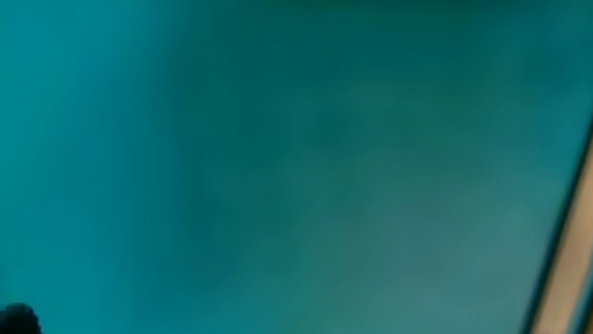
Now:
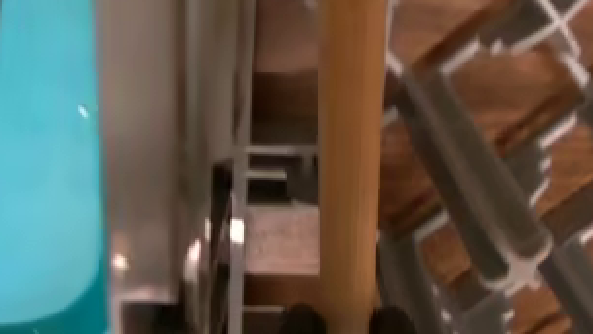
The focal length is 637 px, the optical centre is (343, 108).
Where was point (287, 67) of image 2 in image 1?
out of view
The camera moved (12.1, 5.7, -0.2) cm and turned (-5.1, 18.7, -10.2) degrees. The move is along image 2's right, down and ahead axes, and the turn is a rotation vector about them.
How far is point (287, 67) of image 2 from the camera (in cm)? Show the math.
Match in image 1: out of view, so can't triangulate
Estimated depth ~ 17.7 cm
